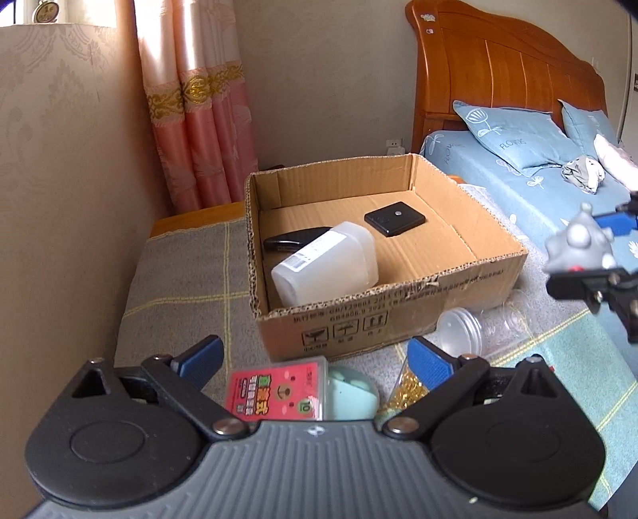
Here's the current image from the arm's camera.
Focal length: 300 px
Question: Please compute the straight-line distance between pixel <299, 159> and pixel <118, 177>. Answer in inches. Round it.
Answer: 38 inches

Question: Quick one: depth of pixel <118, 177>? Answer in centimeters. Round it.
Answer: 37 centimeters

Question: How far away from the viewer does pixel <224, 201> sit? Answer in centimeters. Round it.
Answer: 58 centimeters

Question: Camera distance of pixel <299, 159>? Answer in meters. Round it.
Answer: 1.24 meters

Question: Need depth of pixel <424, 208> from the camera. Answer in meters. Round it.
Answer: 0.40 meters

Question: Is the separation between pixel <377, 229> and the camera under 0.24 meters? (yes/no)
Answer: no

